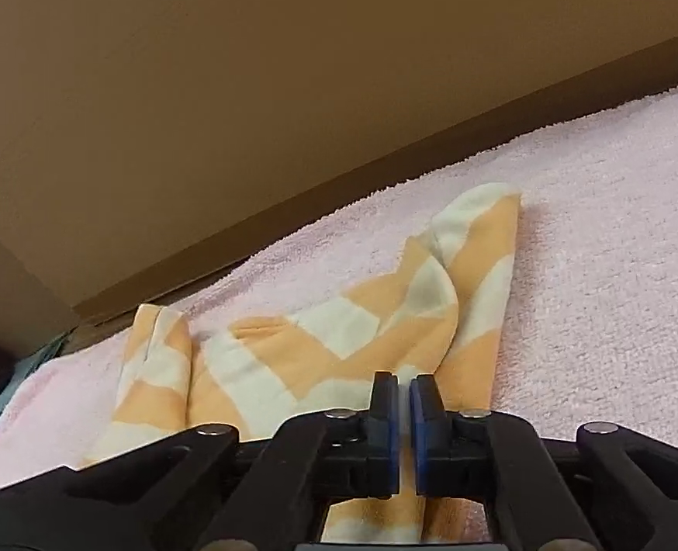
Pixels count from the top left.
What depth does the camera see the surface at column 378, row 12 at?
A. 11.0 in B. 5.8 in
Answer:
A
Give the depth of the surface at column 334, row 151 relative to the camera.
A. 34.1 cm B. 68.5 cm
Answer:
A
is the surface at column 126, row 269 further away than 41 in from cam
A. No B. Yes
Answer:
A
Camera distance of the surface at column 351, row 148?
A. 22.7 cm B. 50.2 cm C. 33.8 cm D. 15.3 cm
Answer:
C
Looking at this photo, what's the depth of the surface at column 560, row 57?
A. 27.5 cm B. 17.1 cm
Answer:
A
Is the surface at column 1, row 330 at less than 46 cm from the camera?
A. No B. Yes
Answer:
A
